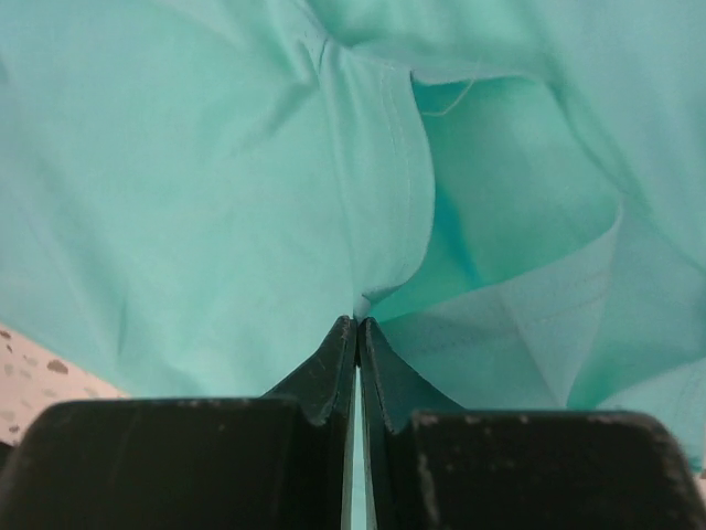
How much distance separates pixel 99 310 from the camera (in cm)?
26.9

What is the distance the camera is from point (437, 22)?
0.15 metres

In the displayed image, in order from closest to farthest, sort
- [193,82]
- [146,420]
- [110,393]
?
[146,420] < [193,82] < [110,393]

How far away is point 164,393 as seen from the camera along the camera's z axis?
0.28 metres

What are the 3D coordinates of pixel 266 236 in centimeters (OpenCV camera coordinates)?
(-4.7, -1.7, 21.3)

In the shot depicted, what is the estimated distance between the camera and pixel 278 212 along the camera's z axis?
205 mm

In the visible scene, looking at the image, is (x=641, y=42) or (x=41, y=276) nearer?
(x=641, y=42)

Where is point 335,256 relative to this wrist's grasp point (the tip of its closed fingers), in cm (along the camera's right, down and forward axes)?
(-1.0, -2.5, 4.7)

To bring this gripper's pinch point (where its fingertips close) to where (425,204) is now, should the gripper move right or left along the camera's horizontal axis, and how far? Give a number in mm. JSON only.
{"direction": "right", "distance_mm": 24}

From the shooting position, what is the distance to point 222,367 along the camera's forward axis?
253 mm

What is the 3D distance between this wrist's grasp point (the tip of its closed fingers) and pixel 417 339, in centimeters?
3.6

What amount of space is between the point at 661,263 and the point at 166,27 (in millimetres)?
226

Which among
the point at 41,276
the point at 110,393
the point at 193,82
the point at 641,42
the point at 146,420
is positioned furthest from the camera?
the point at 110,393

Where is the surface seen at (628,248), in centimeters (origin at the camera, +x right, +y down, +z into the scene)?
(9.9, -0.9, 16.0)

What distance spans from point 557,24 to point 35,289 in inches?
13.00

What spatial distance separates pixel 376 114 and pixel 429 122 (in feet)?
0.07

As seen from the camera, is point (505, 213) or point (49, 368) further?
point (49, 368)

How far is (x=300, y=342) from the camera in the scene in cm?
22.6

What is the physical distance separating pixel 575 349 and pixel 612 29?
0.12m

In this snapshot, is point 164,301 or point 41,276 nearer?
point 164,301

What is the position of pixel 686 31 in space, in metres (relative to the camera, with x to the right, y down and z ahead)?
(0.104, -0.077, 0.138)

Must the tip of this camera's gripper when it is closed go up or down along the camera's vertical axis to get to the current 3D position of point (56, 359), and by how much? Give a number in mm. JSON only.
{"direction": "down", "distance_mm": 47}

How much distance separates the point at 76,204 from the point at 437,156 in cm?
20.7

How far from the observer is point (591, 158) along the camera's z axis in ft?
0.50

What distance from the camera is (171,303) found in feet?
0.82

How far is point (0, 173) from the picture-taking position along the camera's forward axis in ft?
0.82

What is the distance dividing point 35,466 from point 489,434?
0.03 metres
